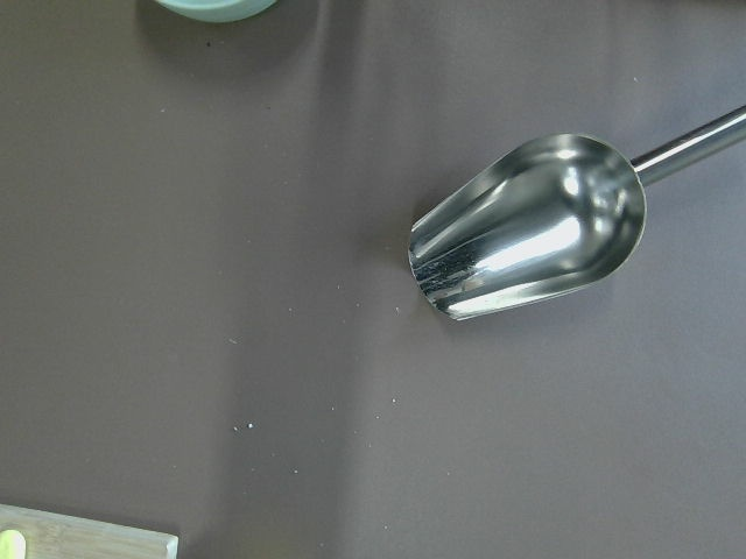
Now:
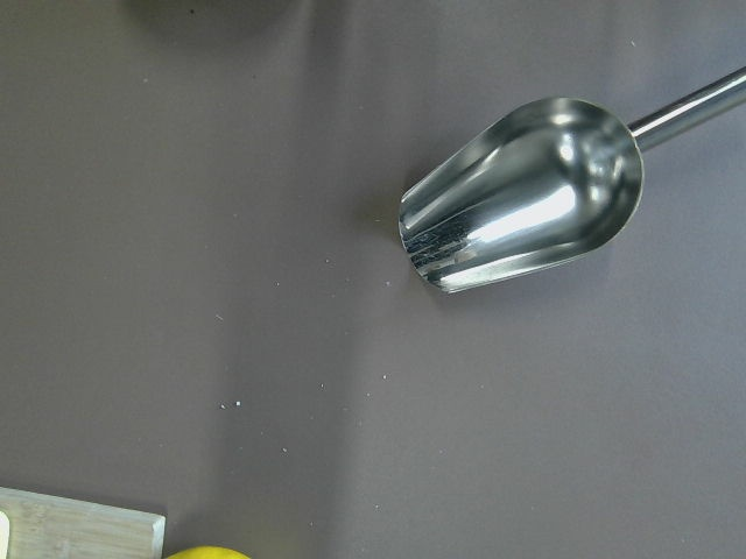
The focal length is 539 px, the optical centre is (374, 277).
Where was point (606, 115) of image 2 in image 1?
[610, 151]
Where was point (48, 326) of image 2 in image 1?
[65, 348]
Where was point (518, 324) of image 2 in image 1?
[523, 350]
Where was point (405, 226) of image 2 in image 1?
[414, 255]
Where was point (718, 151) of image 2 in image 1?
[718, 184]
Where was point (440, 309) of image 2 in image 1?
[448, 335]
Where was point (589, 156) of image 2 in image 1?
[593, 189]
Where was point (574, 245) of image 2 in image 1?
[578, 275]
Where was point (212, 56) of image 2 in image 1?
[228, 87]
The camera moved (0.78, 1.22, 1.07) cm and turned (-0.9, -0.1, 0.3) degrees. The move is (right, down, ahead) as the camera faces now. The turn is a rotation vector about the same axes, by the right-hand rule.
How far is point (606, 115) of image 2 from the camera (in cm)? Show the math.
In image 1: (610, 151)
Lens distortion: small
Corrected for the turn = (610, 151) rotated by (0.9, 0.1, -0.3) degrees = (611, 141)
Disparity in y = 141 - 115 = 26 px
Pixels from centre = 141 - 277 = -136 px
Depth = (focal length * move down - pixels from centre * move ahead) / disparity = (539 * 1.22 - (-136) * 1.07) / 26 = (657.58 - (-145.52)) / 26 = 803.1 / 26 = 30.9 cm
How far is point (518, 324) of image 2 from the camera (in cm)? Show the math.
In image 1: (523, 350)
Lens distortion: small
Corrected for the turn = (523, 350) rotated by (0.9, 0.1, -0.3) degrees = (524, 341)
Disparity in y = 341 - 324 = 17 px
Pixels from centre = 341 - 277 = 64 px
Depth = (focal length * move down - pixels from centre * move ahead) / disparity = (539 * 1.22 - 64 * 1.07) / 17 = (657.58 - 68.48) / 17 = 589.1 / 17 = 34.7 cm
